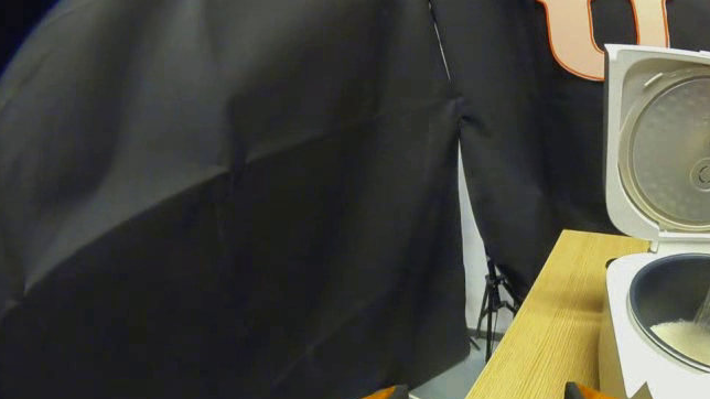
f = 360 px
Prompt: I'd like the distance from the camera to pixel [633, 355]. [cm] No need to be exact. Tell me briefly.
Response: It's about 18 cm away.

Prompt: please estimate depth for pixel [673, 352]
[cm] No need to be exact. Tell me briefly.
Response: The depth is 16 cm.

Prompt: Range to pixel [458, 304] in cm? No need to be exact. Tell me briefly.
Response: Looks like 110 cm.

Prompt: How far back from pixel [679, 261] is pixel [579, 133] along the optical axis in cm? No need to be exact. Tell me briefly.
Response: About 48 cm further away.

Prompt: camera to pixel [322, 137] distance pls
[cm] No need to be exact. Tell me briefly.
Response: About 63 cm from the camera.

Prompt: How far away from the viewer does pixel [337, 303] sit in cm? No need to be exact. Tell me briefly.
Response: Close to 68 cm.

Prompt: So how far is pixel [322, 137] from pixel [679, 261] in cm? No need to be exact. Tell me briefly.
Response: Roughly 58 cm.

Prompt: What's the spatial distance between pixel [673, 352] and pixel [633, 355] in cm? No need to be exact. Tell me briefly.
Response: That's roughly 3 cm.

